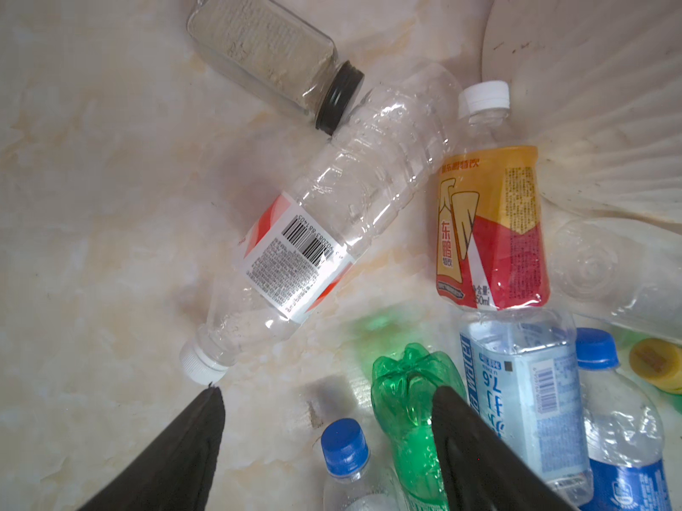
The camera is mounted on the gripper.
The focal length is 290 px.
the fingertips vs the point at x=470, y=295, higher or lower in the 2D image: lower
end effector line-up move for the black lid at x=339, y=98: 1.0 cm right; 8.4 cm up
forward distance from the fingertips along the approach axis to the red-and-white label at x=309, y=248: 7.3 cm
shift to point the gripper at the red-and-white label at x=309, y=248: 0.8 cm left; 1.8 cm up
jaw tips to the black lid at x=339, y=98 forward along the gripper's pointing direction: 13.3 cm
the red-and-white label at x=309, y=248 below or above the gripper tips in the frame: above
